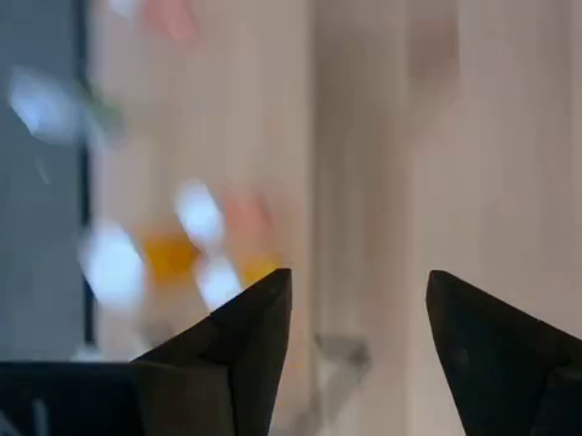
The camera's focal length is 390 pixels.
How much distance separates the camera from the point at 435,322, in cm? 9.5 cm
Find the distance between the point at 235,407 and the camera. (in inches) 2.5 in
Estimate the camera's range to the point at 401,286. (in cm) 37.4 cm
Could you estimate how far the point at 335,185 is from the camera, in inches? 16.1 in
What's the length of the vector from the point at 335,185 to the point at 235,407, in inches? 14.0 in
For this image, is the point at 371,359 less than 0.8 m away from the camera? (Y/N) Y
